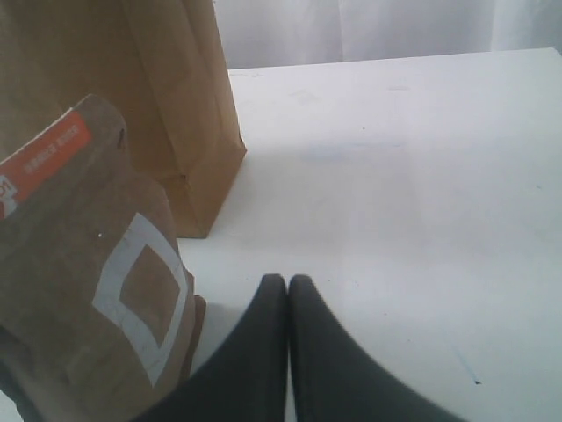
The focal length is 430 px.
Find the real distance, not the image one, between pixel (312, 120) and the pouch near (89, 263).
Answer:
38.8 cm
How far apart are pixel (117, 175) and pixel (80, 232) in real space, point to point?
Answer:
4.4 cm
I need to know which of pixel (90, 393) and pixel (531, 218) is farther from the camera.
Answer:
pixel (531, 218)
